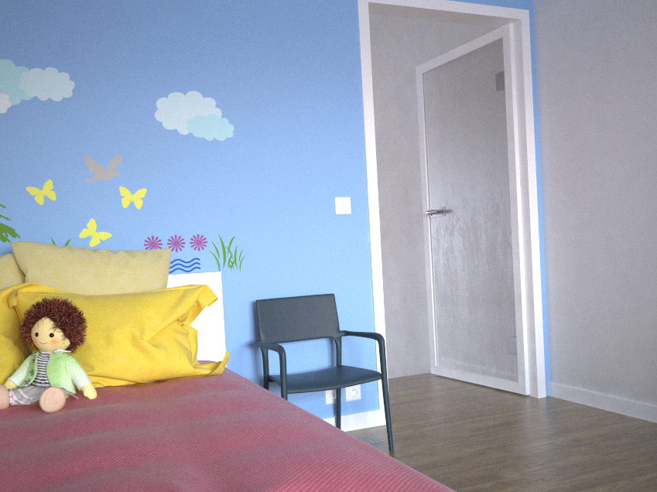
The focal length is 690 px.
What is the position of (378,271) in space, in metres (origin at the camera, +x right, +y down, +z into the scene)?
(0.24, 0.12, 3.36)

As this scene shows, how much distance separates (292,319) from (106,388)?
3.63 ft

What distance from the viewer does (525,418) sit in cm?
329

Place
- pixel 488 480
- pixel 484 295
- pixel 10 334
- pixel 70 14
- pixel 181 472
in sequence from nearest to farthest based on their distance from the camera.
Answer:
pixel 181 472, pixel 10 334, pixel 488 480, pixel 70 14, pixel 484 295

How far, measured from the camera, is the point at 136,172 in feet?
9.67

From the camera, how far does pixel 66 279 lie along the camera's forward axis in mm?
2493

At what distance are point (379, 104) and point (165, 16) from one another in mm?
2747

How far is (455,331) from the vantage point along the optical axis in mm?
4352

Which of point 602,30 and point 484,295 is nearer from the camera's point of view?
point 602,30

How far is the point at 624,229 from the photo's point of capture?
322 cm

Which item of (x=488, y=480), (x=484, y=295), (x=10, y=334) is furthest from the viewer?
(x=484, y=295)

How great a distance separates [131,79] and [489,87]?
2.05 metres

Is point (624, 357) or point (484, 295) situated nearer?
point (624, 357)

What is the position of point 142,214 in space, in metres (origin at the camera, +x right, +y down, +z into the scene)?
(-0.79, -0.13, 2.95)

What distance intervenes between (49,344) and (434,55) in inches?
138

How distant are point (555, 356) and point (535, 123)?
4.22 feet

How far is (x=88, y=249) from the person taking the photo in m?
2.63

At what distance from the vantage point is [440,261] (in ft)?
14.7

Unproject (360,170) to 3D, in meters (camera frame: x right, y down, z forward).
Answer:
(0.16, -0.37, 3.35)

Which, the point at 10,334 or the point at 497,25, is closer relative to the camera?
the point at 10,334

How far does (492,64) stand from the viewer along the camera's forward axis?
394cm

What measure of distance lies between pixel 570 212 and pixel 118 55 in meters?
2.32

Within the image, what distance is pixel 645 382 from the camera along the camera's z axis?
3134mm
